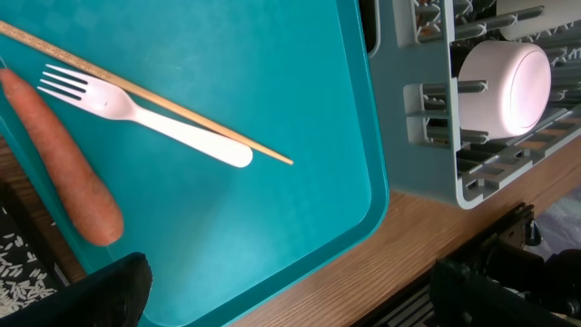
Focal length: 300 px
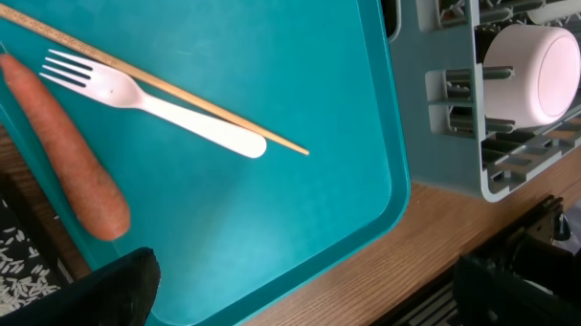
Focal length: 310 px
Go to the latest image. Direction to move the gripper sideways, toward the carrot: left.
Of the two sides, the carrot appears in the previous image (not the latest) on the left.
